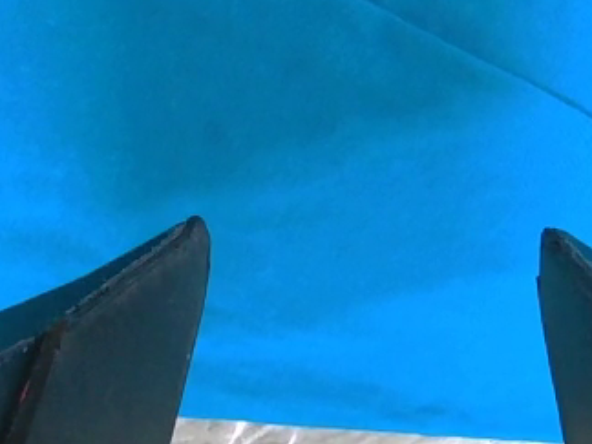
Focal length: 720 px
distance camera the spot at [231, 203]
Use cm.
Answer:
19.1
Camera-to-spot at [359, 269] range? Use cm.
Answer:
21.3
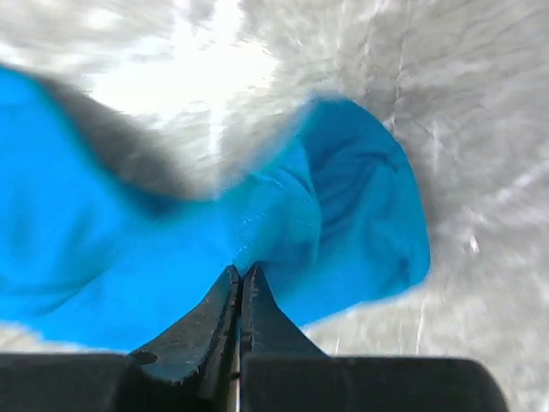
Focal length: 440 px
distance camera the spot at [497, 312]
Use cm.
Answer:
25.9
Camera-to-spot at [130, 64] range? Use cm.
Answer:
25.8
